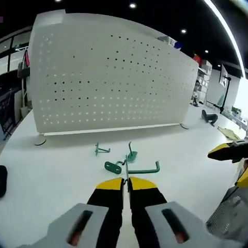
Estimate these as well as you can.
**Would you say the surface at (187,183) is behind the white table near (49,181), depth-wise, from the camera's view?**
Yes

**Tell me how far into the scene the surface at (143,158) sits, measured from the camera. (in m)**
About 0.304 meters

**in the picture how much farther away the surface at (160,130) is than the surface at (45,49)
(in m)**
About 0.284 meters

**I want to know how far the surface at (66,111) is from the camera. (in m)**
About 0.317 meters

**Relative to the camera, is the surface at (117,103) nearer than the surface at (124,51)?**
No

